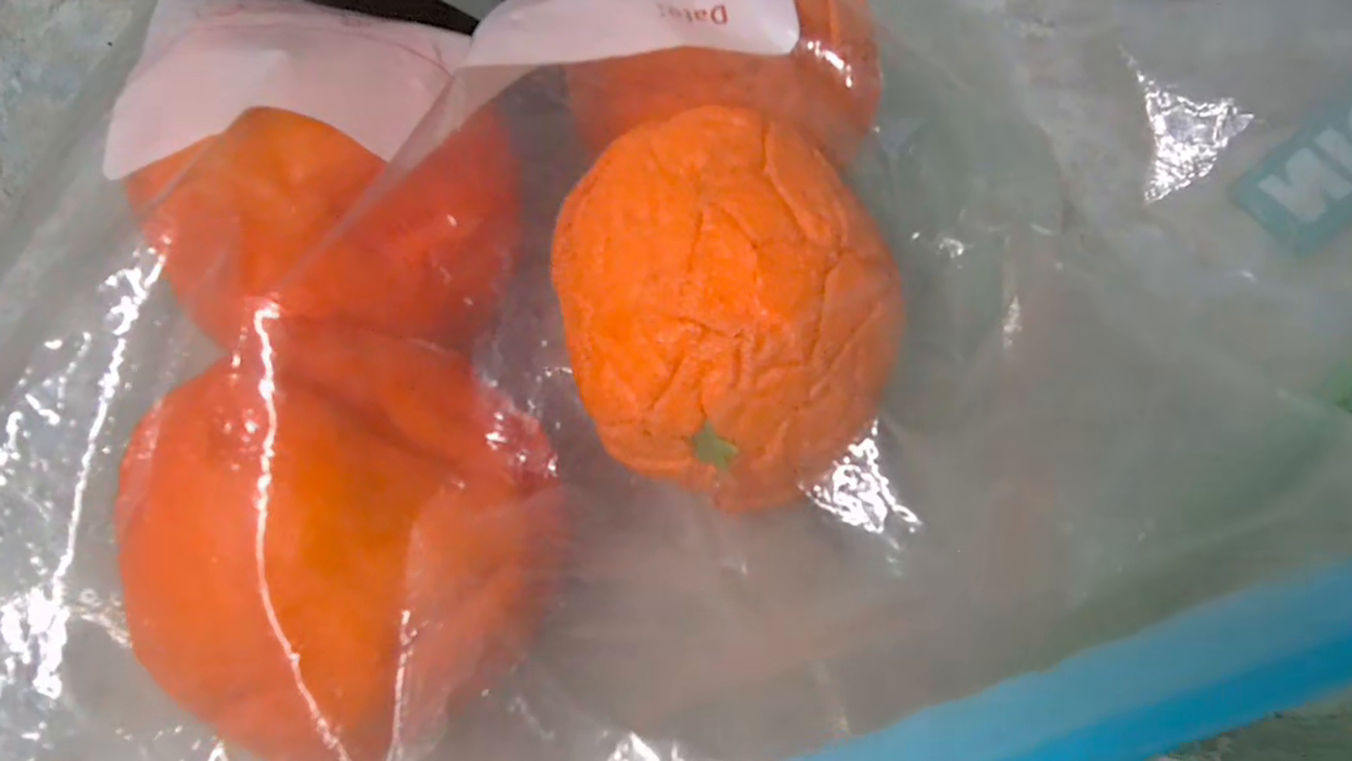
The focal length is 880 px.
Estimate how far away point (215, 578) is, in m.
0.122
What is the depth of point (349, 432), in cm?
13.2
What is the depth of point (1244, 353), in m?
0.211
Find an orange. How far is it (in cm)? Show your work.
Position in the image: (726, 272)
Edge pixels: (576, 385), (877, 230)
Span in the image = √((877 - 576)² + (385 - 230)²) = 339 px
Physical span ≈ 5.9 cm
Depth = focal length · physical span / span in the image = 880 · 5.9 / 339 = 15.3 cm
